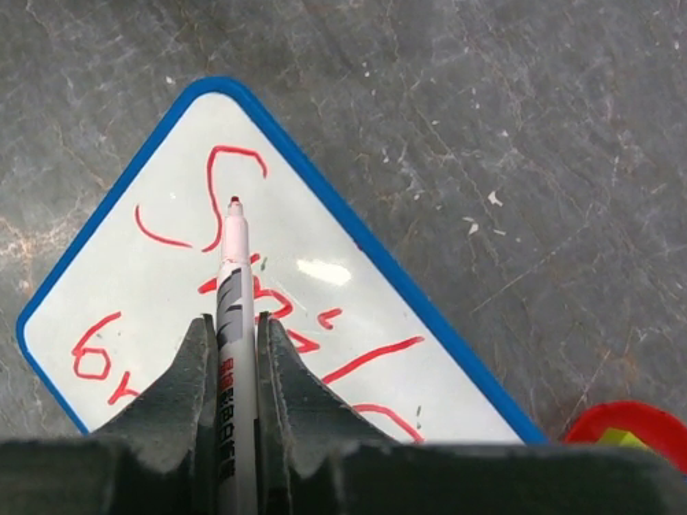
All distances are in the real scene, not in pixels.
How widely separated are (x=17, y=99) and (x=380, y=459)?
0.402 metres

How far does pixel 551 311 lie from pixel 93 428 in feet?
0.958

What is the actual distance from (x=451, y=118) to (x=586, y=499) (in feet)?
1.306

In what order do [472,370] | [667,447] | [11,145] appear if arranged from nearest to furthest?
[472,370]
[11,145]
[667,447]

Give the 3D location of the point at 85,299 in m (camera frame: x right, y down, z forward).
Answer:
(-0.129, 0.021, 0.281)

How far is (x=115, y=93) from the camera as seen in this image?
37.0 cm

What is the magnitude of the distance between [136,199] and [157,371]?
8.6 cm

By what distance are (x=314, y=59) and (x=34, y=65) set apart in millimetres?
185

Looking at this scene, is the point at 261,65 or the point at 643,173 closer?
the point at 261,65

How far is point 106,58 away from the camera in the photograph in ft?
1.222

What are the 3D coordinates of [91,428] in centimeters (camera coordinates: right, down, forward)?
(-13.9, 9.5, 30.9)

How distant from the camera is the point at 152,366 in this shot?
277 mm

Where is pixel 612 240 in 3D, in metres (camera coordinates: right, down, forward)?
(0.174, -0.011, 0.423)

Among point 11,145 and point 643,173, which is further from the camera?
point 643,173

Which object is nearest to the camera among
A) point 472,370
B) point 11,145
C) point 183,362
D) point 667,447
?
point 183,362

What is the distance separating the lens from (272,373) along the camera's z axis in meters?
0.102

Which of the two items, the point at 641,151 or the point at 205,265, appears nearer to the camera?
the point at 205,265

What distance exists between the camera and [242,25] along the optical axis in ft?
1.296

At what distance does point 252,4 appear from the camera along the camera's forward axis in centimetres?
39.9

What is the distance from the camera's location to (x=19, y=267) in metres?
0.341

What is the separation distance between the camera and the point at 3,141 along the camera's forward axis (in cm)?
35.0

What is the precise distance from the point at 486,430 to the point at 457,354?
31mm

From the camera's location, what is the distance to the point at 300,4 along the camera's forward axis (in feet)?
1.331
